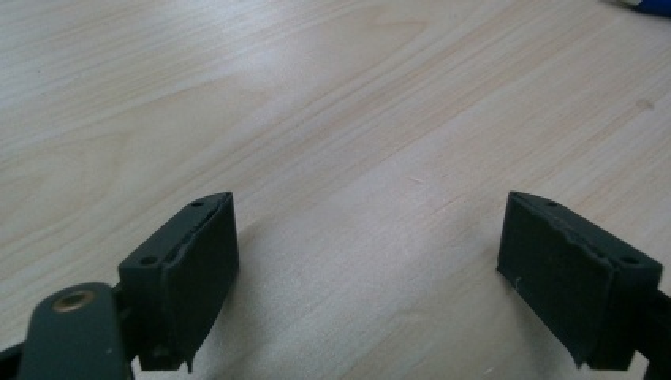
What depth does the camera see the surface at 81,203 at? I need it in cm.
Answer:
11.3 centimeters
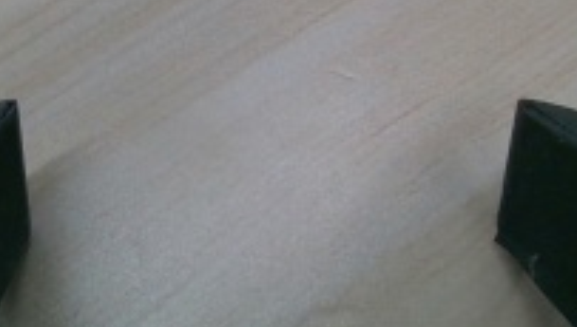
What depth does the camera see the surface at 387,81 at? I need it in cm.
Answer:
12.0 centimeters
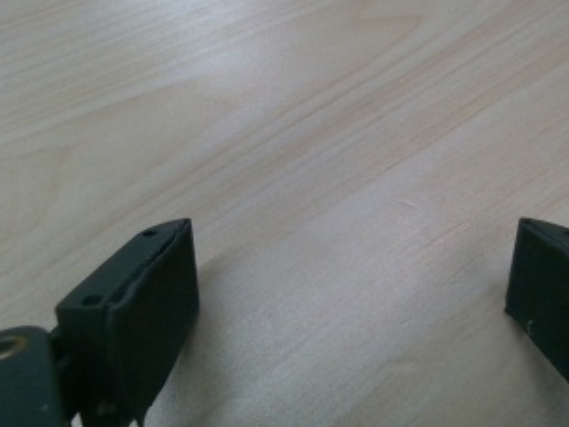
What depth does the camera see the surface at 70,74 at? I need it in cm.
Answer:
14.9 centimeters
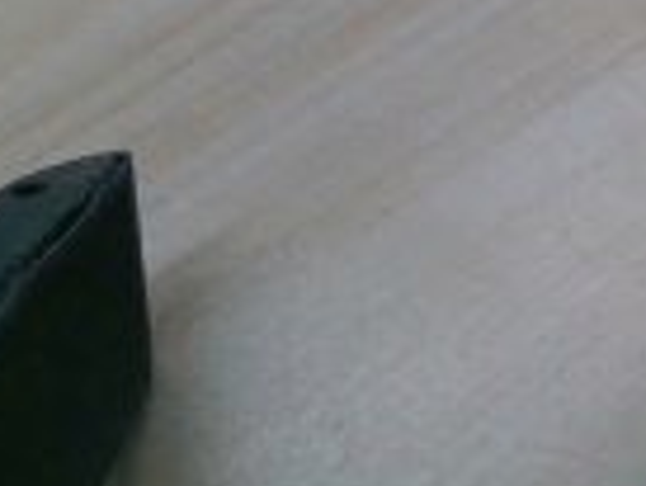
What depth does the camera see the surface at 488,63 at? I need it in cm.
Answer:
11.8 centimeters
